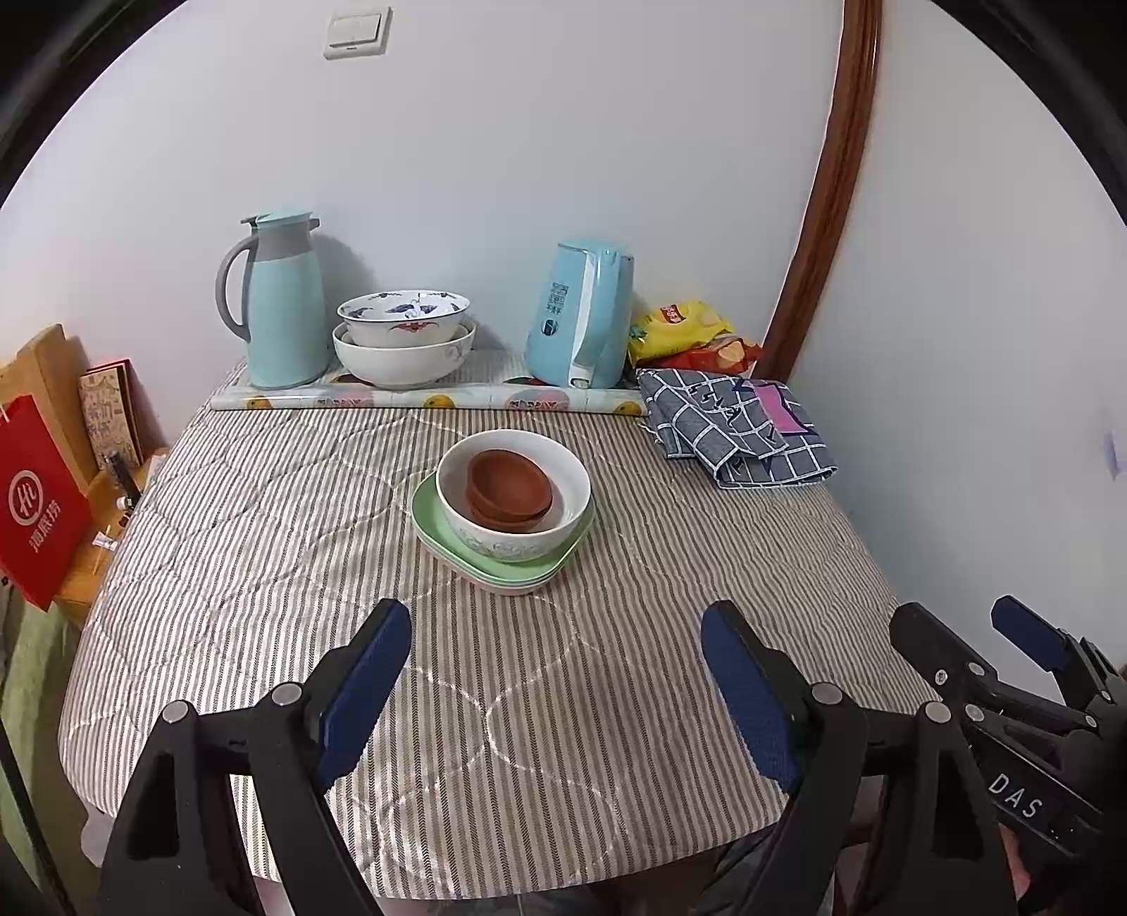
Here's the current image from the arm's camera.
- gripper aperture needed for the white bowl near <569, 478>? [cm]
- Approximately 12.0 cm.
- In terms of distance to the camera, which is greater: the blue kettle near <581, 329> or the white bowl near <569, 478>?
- The blue kettle.
